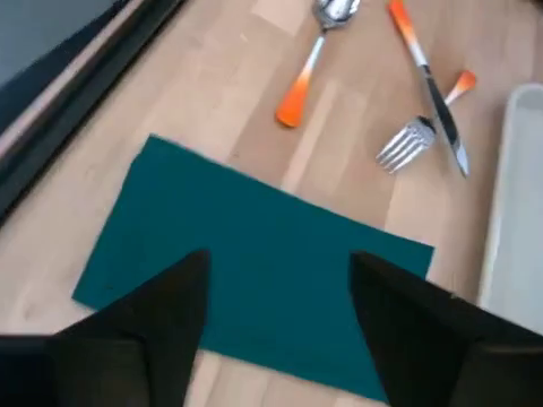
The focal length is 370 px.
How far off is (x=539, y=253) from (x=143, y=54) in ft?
1.331

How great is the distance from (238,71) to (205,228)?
0.496 ft

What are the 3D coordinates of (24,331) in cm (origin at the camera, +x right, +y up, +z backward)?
(-14.0, -7.3, -19.5)

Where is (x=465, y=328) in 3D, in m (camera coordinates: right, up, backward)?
(0.033, -0.021, -0.065)

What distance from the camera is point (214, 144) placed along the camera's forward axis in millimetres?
286

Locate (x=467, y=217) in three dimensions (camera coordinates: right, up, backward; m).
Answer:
(0.182, -0.013, -0.354)

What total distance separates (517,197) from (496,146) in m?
0.059

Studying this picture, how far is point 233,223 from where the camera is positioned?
0.262 metres

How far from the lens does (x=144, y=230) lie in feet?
0.774

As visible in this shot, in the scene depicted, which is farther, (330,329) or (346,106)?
(346,106)

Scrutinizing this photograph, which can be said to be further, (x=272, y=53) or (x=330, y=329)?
(x=272, y=53)

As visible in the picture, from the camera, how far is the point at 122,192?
0.787 ft

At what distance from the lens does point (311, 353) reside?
252mm

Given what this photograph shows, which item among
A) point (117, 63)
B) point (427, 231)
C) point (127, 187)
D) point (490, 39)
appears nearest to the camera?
point (127, 187)

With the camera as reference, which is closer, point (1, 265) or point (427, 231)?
point (1, 265)

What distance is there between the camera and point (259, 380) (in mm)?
233

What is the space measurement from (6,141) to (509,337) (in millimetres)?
274

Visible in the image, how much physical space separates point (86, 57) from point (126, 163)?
0.091m

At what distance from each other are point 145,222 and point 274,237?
0.305 feet

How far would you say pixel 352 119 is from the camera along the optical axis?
13.77 inches

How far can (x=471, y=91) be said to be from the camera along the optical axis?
17.01 inches

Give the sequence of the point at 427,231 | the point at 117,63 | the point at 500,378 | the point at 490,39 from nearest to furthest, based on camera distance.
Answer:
the point at 500,378 < the point at 117,63 < the point at 427,231 < the point at 490,39

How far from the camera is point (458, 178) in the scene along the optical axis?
14.57 inches
